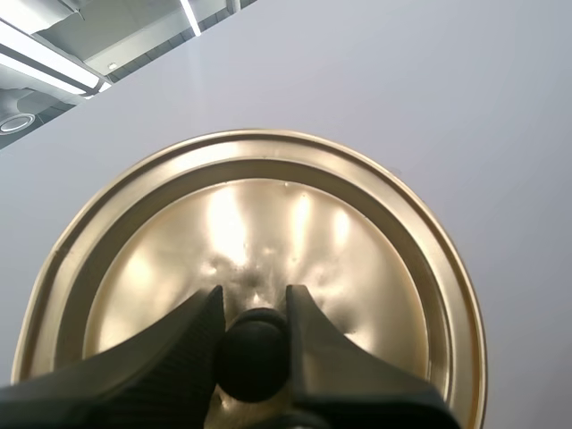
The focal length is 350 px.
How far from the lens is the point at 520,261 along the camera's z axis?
282mm

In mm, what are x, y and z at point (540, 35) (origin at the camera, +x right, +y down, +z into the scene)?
(245, -177, 341)

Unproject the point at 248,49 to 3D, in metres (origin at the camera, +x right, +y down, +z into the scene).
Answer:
(-0.044, -0.165, 0.347)

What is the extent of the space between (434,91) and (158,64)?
0.273m

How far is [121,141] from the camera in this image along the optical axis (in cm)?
31.8

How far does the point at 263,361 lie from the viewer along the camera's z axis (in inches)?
4.29

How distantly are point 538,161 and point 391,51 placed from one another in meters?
0.172

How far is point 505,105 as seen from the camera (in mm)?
331

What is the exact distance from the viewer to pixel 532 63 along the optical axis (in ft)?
1.123

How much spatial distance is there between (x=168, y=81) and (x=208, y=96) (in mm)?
45

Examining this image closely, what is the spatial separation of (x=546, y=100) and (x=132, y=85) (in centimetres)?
40.2

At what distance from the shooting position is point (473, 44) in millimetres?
342

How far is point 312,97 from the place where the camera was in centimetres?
32.9

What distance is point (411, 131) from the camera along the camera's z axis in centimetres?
32.5

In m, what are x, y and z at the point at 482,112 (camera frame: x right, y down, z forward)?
(0.182, -0.097, 0.329)

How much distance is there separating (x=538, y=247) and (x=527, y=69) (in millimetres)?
183

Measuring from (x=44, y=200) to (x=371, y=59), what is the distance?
330 mm

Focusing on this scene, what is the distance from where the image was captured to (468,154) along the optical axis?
1.036 ft
